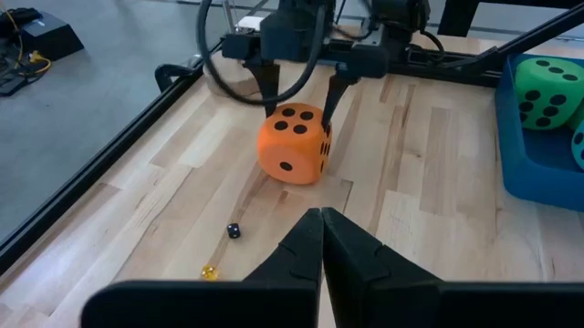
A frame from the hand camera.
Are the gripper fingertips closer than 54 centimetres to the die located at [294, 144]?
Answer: yes
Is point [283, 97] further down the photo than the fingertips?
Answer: no
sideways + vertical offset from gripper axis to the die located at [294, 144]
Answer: 1.1 centimetres to the left / 3.8 centimetres down
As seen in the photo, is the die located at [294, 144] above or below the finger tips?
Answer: above
